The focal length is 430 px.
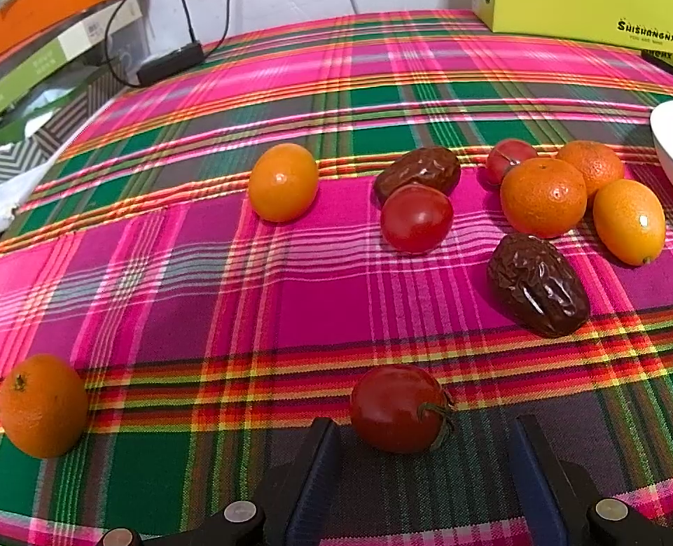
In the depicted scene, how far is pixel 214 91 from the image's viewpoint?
381 mm

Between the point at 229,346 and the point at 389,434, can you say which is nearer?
the point at 389,434

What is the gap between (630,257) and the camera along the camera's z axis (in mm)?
144

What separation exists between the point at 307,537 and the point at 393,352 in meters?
0.077

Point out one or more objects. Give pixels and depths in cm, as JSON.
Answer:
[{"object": "plaid tablecloth", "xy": [213, 296], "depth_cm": 17.9}]

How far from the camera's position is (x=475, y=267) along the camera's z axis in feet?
0.540

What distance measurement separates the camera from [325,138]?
0.862 ft

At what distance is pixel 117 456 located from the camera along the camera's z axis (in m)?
0.132

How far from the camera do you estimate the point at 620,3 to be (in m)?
0.367

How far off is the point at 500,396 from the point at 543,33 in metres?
0.487

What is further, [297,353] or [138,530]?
[297,353]

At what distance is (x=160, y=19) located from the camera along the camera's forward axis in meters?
0.649

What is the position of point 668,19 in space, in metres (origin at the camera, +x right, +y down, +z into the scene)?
(0.396, -0.350, 0.360)

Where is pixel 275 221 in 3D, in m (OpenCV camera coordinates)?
(-0.030, -0.025, 0.208)

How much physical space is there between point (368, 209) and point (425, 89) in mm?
159

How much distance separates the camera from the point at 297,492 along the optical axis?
82mm

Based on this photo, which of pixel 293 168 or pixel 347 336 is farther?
pixel 293 168

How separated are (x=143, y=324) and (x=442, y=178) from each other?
146mm
